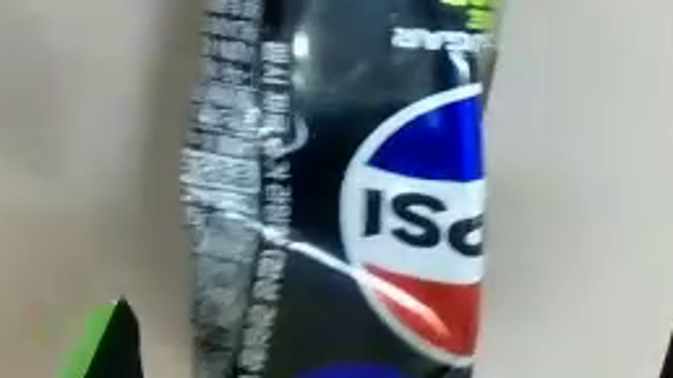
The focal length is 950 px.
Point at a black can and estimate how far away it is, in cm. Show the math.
Location: (332, 175)
Endpoints: (188, 143), (483, 177)
Size in pixels = √((483 - 188)² + (177 - 143)²) = 297 px
True size ≈ 5.1 cm
Distance = focal length × true size / size in pixels = 950 × 5.1 / 297 = 16.3 cm
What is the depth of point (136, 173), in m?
0.18
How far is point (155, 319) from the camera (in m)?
0.19
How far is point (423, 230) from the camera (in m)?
0.15
